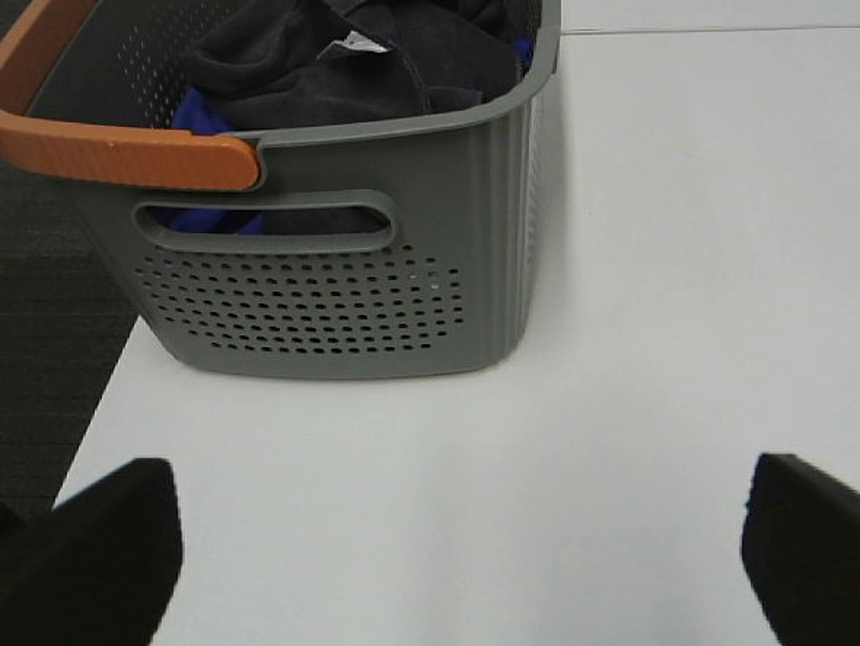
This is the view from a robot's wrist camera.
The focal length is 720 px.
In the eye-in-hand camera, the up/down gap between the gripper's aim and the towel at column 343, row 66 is 60 mm up.
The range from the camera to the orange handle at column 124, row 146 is 291 mm.
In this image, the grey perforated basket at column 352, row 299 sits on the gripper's left.
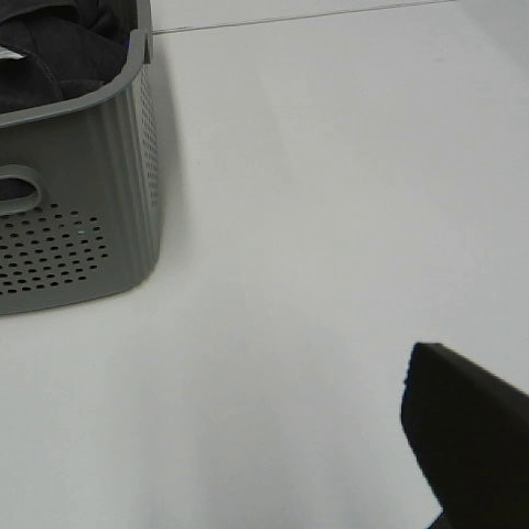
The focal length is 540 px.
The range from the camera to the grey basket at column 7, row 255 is 370 mm.
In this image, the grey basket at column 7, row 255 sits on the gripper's left.
